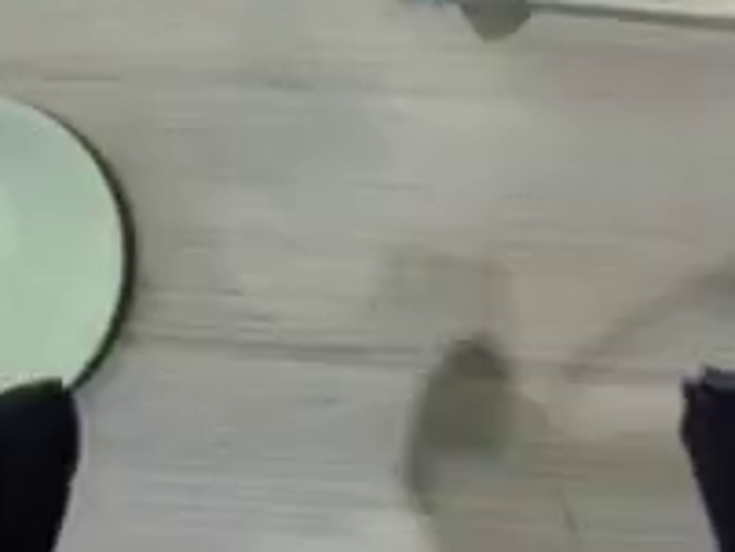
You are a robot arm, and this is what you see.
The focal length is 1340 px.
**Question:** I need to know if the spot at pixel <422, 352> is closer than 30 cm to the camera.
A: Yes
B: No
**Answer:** B

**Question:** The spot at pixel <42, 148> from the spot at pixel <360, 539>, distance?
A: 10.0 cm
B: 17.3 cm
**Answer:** B

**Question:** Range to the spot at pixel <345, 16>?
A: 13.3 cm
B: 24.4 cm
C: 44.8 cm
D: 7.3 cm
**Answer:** C

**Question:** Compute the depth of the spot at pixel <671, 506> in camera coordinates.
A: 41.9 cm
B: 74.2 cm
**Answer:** A

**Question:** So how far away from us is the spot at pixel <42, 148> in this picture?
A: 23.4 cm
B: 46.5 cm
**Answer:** B

